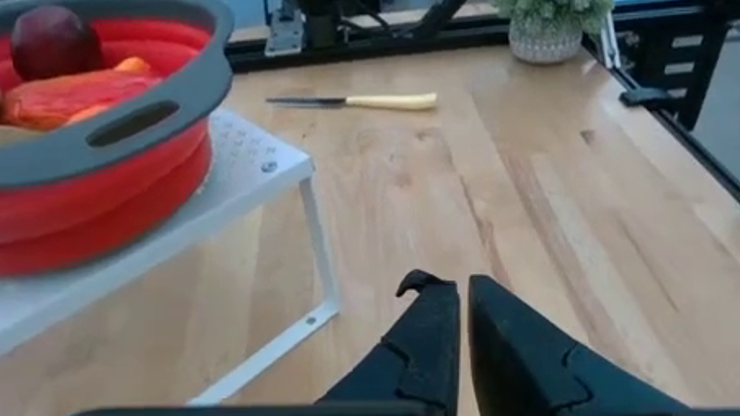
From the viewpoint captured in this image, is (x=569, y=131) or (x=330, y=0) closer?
(x=569, y=131)

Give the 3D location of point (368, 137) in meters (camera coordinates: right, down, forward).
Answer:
(-0.001, -0.077, 0.580)

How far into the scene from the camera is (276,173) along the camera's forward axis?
30.0 cm

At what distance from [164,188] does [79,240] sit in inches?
1.62

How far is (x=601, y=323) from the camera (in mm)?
355

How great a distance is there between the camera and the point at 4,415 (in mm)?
359

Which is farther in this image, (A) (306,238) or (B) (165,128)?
(A) (306,238)

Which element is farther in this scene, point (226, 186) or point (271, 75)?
point (271, 75)

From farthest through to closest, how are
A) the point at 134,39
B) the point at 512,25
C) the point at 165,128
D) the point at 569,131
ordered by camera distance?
the point at 512,25
the point at 569,131
the point at 134,39
the point at 165,128

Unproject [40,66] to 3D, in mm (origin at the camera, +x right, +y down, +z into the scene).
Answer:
(-175, -76, 292)

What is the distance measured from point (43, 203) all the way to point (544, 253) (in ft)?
1.107

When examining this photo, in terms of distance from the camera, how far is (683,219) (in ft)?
1.399

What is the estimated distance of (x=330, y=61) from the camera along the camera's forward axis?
29.40 inches

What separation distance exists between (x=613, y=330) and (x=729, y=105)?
7.515 ft

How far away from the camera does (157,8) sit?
316 millimetres

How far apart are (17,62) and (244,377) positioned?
8.90 inches

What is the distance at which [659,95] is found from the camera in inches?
22.61

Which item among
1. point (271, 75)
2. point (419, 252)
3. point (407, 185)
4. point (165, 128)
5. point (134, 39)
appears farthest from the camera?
point (271, 75)

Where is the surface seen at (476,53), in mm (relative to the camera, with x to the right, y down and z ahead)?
(149, -217, 727)

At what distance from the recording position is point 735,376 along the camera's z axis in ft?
1.022

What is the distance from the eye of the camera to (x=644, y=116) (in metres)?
0.557

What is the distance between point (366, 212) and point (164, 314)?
7.21 inches

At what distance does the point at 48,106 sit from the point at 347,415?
28.1cm
